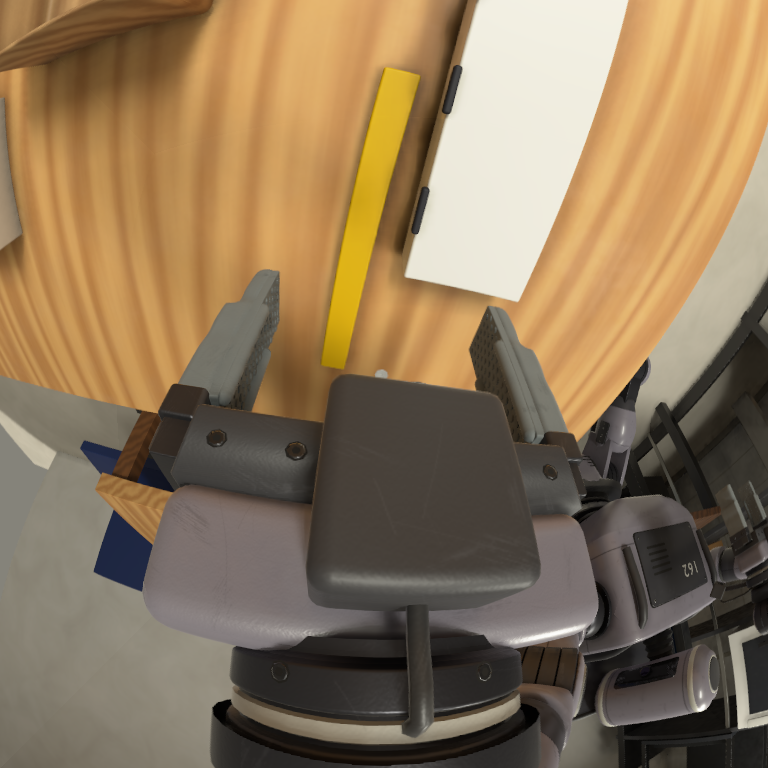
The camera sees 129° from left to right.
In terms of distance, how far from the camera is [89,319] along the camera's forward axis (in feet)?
0.926

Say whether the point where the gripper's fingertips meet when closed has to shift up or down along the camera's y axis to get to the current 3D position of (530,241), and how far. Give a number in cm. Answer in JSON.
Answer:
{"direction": "up", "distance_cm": 6.3}

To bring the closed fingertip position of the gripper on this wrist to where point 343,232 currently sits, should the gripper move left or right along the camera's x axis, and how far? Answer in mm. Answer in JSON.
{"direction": "left", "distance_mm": 30}

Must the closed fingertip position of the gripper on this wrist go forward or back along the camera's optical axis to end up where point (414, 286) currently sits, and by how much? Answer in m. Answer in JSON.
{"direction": "forward", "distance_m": 0.119}

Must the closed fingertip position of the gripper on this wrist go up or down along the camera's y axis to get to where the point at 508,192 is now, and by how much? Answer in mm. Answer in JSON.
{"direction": "up", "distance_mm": 86}

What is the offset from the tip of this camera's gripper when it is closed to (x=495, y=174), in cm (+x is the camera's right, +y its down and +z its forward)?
(6.9, -9.4, 1.8)

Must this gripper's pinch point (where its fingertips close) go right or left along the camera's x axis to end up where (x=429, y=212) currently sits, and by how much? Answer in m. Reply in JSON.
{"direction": "right", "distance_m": 0.030}

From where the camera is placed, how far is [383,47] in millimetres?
141

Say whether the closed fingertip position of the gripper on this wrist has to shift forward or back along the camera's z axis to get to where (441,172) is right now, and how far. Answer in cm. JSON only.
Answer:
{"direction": "forward", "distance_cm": 1.9}

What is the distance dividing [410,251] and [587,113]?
0.154 meters

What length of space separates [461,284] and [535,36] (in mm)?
179

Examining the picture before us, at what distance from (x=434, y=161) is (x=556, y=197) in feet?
0.273

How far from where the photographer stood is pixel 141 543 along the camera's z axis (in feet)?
3.911

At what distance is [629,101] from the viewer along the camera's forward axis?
0.142 m

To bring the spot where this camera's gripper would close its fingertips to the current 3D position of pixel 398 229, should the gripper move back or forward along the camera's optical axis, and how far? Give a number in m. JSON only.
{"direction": "forward", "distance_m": 0.083}

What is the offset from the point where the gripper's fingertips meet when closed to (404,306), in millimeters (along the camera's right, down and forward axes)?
(19, -33, 133)

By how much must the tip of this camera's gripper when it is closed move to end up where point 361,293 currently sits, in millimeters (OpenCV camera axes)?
(-17, -39, 114)

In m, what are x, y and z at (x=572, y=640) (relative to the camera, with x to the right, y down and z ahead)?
(0.212, 0.288, 0.264)

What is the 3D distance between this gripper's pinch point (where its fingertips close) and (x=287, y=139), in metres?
0.153

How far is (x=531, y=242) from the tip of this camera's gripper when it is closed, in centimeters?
12.9
